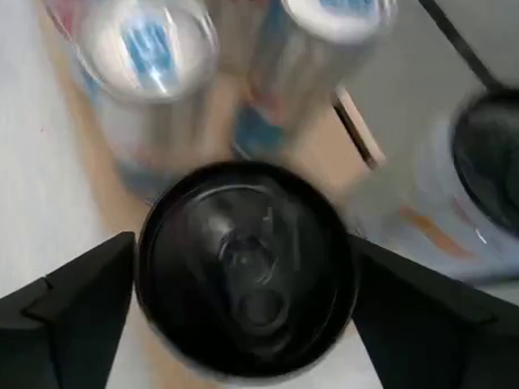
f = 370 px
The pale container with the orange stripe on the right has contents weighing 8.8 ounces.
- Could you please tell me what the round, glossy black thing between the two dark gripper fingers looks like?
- It looks like the shiny black lid or top of a round container.
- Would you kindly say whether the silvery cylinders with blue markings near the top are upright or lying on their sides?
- They appear to be standing upright.
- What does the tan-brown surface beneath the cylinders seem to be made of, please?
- Wood or cardboard
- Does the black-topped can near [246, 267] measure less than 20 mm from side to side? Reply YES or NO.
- NO
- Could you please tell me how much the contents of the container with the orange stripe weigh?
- 8.8 ounces
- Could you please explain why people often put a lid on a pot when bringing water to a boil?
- A lid traps heat and steam, so the water boils sooner and uses less energy.
